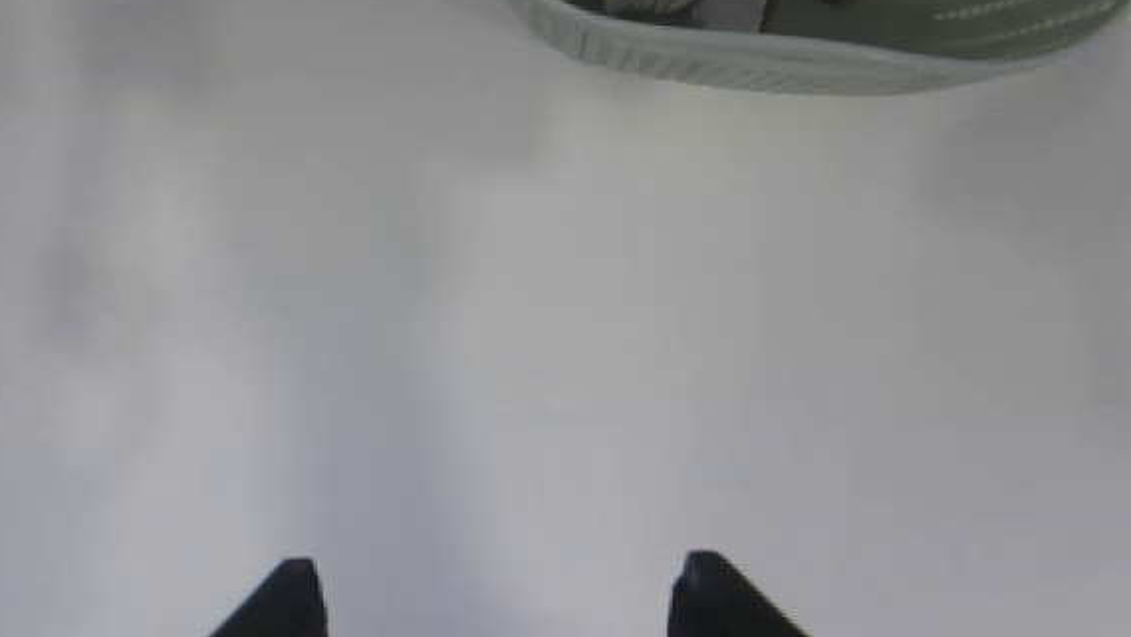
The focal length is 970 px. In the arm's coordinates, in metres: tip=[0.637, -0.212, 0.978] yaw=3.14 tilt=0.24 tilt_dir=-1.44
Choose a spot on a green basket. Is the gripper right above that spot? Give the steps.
Green basket: at (943, 10)
Spot straight below the gripper: (499, 351)
Error right in the picture ≈ 0.129 m
Error up in the picture ≈ 0.100 m
Picture right, in the arm's axes = (cos(yaw), sin(yaw)) = (cos(3.14), sin(3.14)) = (-1.000, 0.002)
Picture up, in the arm's axes = (-sin(yaw), cos(yaw)) = (-0.002, -1.000)
Move = error right × picture right + error up × picture up = 0.129 × (-1.000, 0.002) + 0.100 × (-0.002, -1.000) = (-0.129, -0.100) m
New position = tip + move = (0.637, -0.212) + (-0.129, -0.100) = (0.508, -0.312) m
Length of the move = √((-0.129)² + (-0.100)²) = 0.163 m
Lined up (within 0.02 m)? 0.163 ≥ 0.02, so no
